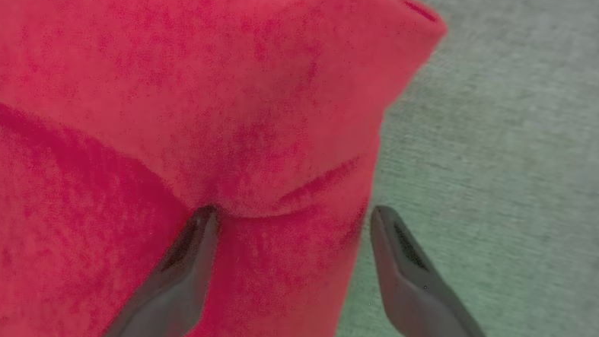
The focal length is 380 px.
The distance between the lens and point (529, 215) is 11.1 cm.
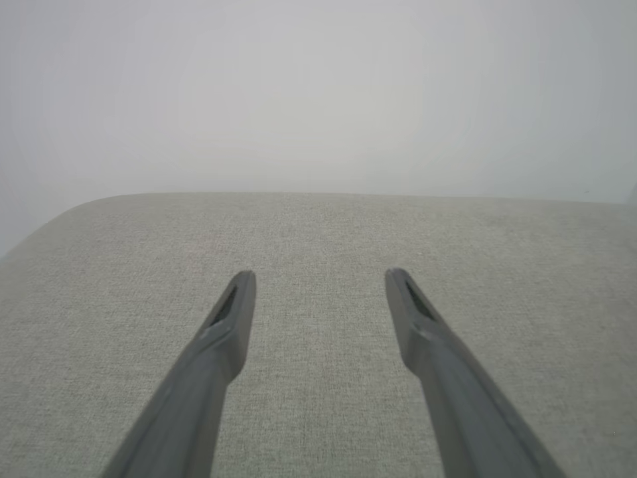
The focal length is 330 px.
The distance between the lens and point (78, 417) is 19.8 cm.
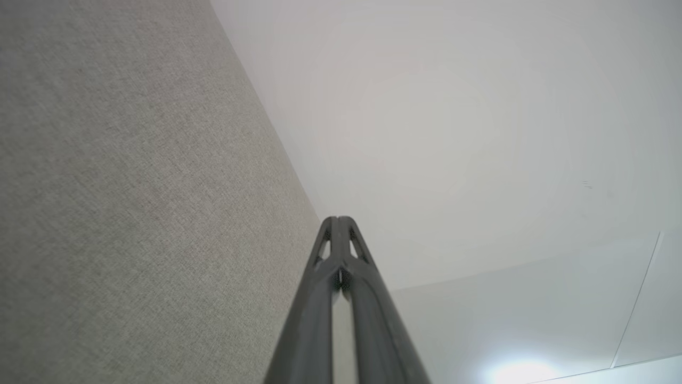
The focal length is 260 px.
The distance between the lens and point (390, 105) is 57.9 cm.
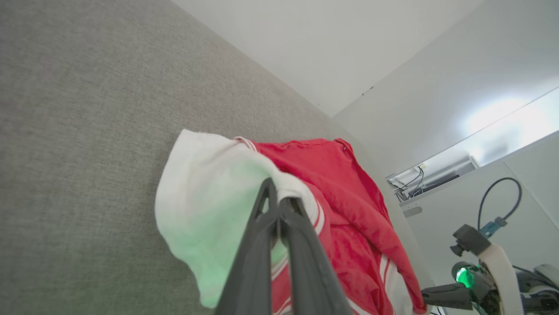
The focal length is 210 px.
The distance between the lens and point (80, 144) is 13.0 cm.
